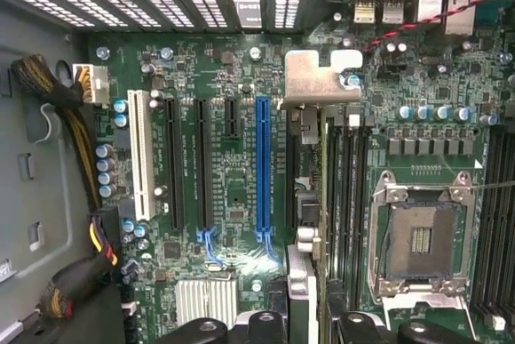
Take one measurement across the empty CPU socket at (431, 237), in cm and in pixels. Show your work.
Real size ≈ 7.8 cm
Endpoints: (369, 236), (472, 238)
Size in the image = √((472 − 369)² + (238 − 236)²) = 103 px
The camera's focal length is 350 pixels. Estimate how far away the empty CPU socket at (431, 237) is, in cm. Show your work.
Depth = focal length × real size ÷ size in the image = 350 × 7.8 ÷ 103 = 26.5 cm
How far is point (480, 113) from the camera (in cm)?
24.2
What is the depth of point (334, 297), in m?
0.13
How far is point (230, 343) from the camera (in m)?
0.10
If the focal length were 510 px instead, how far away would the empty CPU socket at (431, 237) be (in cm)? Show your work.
Depth = focal length × real size ÷ size in the image = 510 × 7.8 ÷ 103 = 38.6 cm
